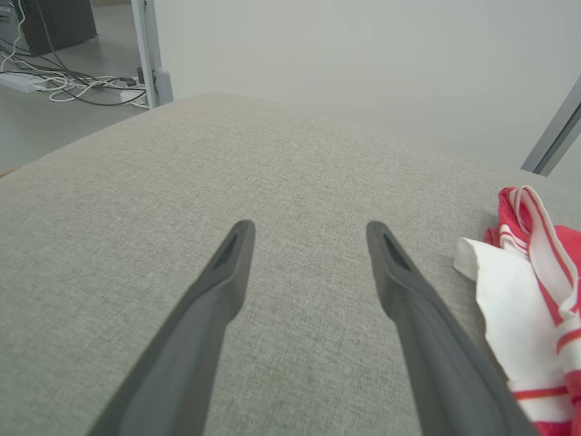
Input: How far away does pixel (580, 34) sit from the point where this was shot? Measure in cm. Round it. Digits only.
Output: 45
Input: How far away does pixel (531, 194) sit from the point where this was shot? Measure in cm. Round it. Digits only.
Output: 21
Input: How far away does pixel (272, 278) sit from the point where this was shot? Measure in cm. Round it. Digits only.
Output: 19
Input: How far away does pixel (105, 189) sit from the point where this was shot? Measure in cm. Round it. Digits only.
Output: 26
